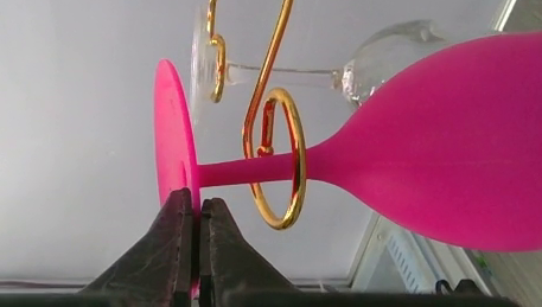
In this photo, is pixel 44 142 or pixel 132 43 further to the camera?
pixel 44 142

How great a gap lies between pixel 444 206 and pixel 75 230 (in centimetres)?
68.8

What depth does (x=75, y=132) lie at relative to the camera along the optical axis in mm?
634

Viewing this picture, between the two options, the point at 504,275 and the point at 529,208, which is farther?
the point at 504,275

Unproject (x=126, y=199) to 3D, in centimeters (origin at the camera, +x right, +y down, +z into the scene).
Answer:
(-20.9, 6.6, 71.9)

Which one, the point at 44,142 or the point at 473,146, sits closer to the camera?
the point at 473,146

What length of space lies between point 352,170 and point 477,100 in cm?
3.8

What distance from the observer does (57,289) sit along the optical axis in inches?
31.82

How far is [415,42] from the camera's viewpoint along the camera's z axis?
27.3cm

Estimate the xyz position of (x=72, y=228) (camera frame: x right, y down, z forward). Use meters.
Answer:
(-0.296, 0.112, 0.737)

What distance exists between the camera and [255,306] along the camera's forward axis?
34 millimetres

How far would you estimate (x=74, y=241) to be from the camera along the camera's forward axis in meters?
0.753

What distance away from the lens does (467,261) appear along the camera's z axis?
1.956 feet

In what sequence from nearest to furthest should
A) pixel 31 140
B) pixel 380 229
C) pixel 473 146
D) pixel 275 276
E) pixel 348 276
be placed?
pixel 275 276 → pixel 473 146 → pixel 31 140 → pixel 380 229 → pixel 348 276

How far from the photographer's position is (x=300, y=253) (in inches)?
33.76

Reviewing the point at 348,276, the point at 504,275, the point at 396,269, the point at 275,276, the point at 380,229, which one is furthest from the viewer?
the point at 348,276

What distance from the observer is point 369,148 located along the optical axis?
151 millimetres

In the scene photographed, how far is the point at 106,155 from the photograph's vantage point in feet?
2.183

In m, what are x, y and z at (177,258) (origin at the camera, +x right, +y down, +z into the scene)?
(-0.017, 0.019, 0.089)

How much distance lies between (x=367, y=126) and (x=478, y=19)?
514mm

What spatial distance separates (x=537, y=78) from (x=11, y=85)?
22.82 inches

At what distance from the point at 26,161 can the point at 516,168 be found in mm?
637

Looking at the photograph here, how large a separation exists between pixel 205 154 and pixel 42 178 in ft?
0.743
